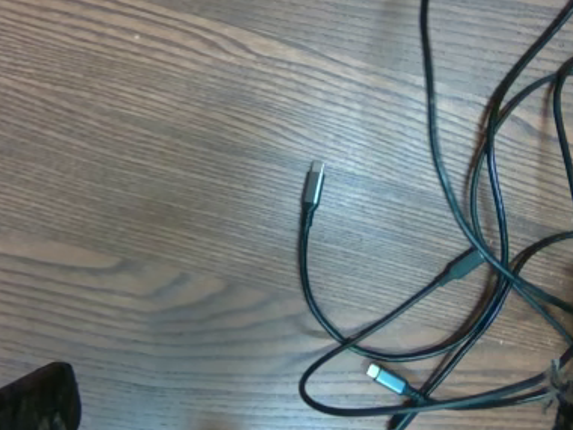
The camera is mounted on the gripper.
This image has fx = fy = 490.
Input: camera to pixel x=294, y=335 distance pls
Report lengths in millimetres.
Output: Around 331 mm
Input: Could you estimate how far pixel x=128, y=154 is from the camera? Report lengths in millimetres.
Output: Around 321 mm
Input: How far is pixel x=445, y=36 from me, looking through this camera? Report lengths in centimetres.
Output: Around 32.1 cm
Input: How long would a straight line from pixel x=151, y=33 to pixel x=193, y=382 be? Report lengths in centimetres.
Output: Around 22.7 cm
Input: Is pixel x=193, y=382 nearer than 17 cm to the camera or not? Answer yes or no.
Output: No
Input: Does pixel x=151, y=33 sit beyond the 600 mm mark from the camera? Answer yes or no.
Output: No
